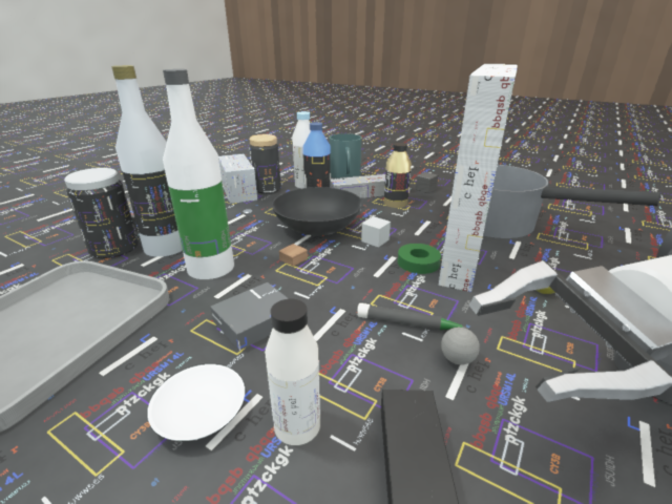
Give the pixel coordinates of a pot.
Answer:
(525, 206)

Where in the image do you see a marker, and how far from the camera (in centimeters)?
(405, 317), 51.4 centimeters

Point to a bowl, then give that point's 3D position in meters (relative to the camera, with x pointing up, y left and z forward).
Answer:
(317,209), at (0.091, 0.039, 0.838)

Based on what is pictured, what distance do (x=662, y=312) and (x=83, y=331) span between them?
0.61 meters

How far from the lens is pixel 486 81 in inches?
18.04

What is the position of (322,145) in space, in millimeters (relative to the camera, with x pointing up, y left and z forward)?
(242, 30, 886)

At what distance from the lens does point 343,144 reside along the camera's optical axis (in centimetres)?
100.2

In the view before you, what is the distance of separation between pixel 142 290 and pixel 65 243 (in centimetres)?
26.7

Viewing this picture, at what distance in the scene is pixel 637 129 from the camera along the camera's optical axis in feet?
5.24

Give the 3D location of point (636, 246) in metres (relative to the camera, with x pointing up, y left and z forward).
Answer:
(0.011, -0.553, 0.719)

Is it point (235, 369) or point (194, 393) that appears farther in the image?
point (235, 369)

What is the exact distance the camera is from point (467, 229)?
21.58 inches

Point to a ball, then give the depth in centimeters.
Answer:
(460, 345), 43.9 centimeters

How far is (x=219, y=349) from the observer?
1.591 ft

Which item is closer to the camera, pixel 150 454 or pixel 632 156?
pixel 150 454

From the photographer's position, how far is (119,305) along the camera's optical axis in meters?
0.56

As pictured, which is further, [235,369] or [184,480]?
[235,369]

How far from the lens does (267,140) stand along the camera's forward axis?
89.5cm

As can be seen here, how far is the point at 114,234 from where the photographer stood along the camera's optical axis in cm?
66.4

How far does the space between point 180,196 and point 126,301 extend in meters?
0.17

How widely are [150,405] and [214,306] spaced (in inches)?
6.05
